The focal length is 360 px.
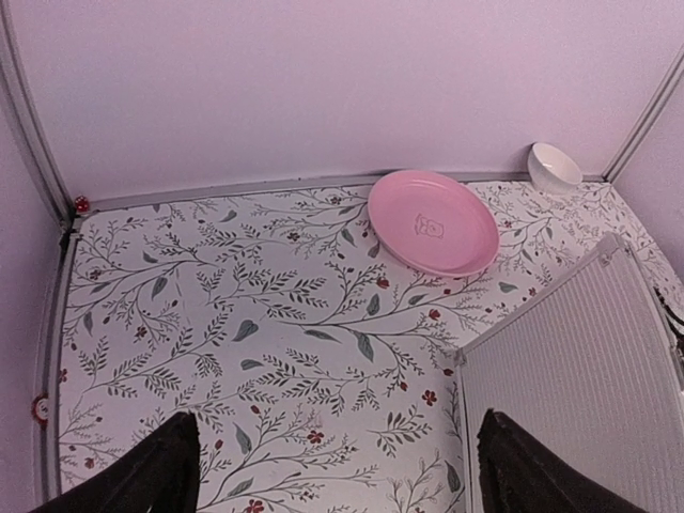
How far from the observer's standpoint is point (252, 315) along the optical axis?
38.9cm

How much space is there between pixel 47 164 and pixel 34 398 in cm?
30.2

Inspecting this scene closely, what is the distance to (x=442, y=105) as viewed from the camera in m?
0.509

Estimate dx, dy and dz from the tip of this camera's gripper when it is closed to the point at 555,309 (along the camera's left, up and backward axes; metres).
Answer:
(-0.161, 0.009, -0.143)

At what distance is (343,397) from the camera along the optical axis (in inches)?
13.69

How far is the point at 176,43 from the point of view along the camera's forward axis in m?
0.338

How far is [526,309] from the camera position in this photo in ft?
0.867

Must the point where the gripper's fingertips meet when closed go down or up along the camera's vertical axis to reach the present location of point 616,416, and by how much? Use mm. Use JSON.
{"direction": "down", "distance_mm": 52}

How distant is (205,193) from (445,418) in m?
0.419

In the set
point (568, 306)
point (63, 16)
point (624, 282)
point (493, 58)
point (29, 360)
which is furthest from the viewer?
point (493, 58)

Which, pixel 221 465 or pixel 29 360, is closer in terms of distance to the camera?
pixel 221 465

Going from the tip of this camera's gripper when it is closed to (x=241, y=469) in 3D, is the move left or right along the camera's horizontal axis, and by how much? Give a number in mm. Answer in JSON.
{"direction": "left", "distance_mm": 90}

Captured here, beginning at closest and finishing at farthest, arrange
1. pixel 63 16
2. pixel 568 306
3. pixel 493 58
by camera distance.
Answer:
pixel 568 306, pixel 63 16, pixel 493 58

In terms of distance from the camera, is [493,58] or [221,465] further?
[493,58]

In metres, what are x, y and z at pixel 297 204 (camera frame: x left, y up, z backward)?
(0.057, 0.065, -0.503)

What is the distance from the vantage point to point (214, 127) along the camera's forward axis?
44.2 centimetres

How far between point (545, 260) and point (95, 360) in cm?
63.0

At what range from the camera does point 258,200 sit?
1.627 ft

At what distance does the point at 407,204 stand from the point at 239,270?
25.9cm

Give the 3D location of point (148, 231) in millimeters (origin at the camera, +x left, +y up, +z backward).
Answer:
(249, 26, -433)

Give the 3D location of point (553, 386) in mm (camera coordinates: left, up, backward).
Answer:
(-156, -98, -222)

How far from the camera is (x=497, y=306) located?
0.449 meters

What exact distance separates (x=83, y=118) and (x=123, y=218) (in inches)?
5.81

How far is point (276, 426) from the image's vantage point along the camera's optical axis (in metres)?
0.319

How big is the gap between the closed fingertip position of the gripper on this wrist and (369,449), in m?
0.266

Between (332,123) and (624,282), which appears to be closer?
(624,282)

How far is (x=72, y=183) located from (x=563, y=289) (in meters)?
0.600
